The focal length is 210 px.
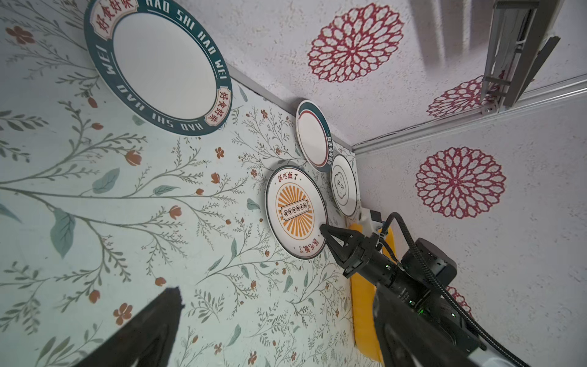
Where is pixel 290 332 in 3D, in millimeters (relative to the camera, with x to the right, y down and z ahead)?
(27, 258, 373)

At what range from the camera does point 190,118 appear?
28.7 centimetres

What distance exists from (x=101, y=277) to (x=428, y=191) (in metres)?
0.837

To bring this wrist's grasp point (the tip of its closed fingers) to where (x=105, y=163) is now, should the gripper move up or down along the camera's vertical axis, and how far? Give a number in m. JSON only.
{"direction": "up", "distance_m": 0.069}

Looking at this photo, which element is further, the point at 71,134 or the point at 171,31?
the point at 171,31

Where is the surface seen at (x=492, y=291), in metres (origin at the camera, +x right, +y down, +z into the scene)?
(0.595, 0.279, 0.561)

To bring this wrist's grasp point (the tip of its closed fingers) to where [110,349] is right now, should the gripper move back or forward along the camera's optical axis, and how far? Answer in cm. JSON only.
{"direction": "back", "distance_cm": 3.3}

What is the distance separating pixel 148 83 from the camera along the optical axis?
0.254m

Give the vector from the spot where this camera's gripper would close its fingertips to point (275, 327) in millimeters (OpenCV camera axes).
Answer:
(0, 181, 254)

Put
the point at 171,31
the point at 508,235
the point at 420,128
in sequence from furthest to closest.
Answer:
the point at 420,128 > the point at 508,235 > the point at 171,31

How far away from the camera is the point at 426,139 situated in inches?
27.66

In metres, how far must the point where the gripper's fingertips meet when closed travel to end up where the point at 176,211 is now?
0.207

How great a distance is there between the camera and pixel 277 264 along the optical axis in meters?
0.376

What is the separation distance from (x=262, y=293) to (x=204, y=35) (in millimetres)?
395

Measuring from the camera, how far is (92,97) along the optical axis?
8.45 inches

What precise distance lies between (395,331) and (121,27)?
1.173 ft

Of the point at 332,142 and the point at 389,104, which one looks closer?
the point at 389,104

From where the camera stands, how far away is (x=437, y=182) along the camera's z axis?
2.196 feet

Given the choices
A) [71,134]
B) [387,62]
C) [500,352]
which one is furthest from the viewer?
[387,62]

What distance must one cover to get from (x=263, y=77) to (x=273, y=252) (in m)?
0.339

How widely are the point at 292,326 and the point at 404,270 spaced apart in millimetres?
226

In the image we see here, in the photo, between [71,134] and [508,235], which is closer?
[71,134]

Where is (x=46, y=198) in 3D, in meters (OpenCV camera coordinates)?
(-0.200, 0.013, 0.178)

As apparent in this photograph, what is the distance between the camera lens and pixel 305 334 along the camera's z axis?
0.403m

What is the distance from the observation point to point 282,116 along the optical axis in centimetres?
46.7

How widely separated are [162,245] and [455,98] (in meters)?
0.756

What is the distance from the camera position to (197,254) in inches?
10.60
